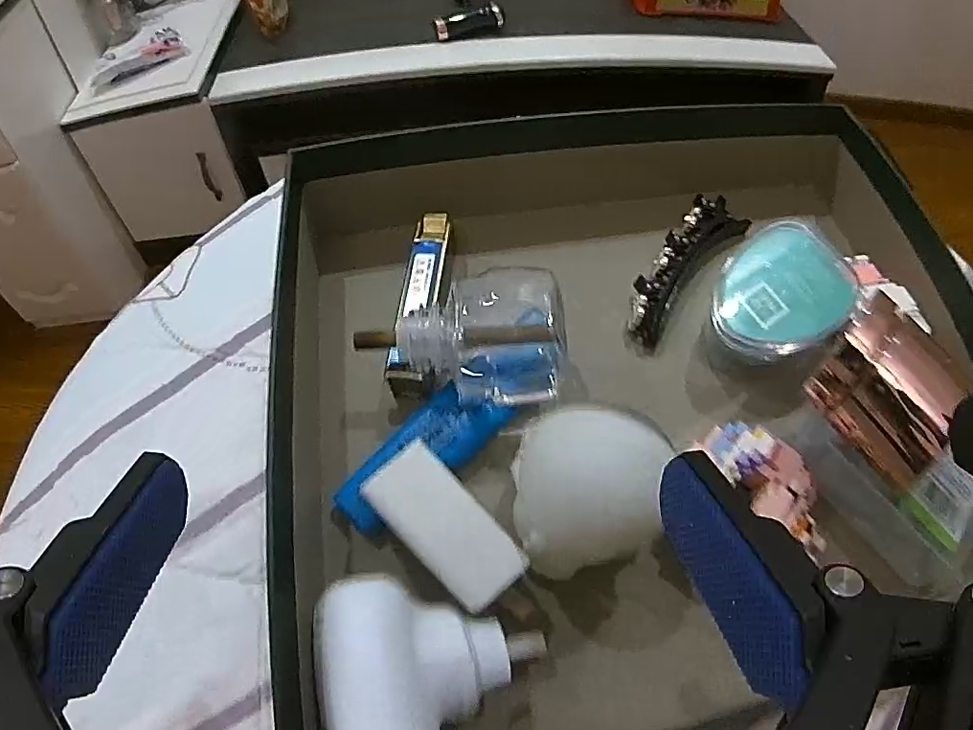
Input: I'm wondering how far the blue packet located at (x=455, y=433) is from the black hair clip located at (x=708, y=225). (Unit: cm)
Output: Roughly 15.3cm
